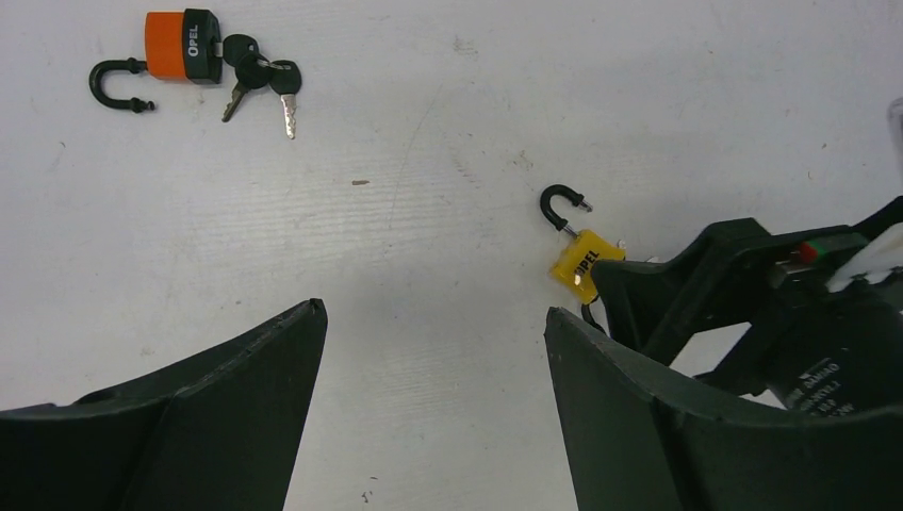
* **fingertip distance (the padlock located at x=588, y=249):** 22.2 centimetres.
